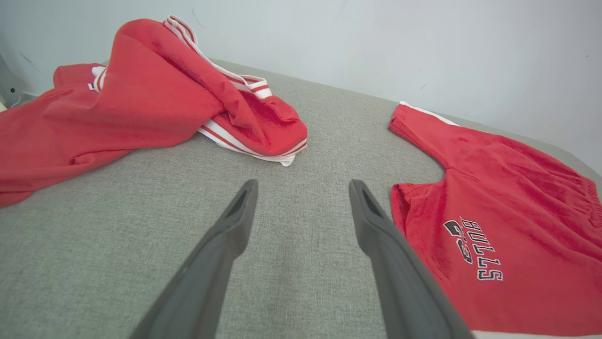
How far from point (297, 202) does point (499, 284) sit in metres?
0.183

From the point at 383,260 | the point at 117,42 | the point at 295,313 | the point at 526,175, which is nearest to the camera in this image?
the point at 383,260

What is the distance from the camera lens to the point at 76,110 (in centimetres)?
16.1

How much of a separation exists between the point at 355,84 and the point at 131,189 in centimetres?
54.3

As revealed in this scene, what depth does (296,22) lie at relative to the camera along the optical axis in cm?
50.1

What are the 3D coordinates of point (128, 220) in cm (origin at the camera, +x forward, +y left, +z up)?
(16.2, 12.2, -4.2)

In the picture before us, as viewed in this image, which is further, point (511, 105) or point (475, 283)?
point (511, 105)

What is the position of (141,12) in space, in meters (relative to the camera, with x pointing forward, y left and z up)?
(0.490, 0.344, 0.326)

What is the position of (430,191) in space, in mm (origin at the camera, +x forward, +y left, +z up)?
(229, -131, -29)

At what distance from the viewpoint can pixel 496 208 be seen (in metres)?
0.238

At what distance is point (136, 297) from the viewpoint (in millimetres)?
135

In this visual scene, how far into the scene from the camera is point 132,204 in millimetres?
170

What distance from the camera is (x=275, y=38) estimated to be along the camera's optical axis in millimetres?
522

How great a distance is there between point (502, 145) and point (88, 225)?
18.81 inches

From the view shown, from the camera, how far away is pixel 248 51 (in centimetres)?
54.1

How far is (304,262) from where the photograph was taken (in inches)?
6.67

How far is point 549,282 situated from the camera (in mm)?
199

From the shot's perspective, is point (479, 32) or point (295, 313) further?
point (479, 32)

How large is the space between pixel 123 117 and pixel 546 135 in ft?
3.436

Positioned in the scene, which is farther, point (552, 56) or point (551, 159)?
point (552, 56)

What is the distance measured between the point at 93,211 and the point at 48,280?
0.048m

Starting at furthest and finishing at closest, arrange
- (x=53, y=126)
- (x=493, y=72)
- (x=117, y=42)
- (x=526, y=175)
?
(x=493, y=72) → (x=526, y=175) → (x=117, y=42) → (x=53, y=126)

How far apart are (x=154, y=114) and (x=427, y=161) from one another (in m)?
0.292
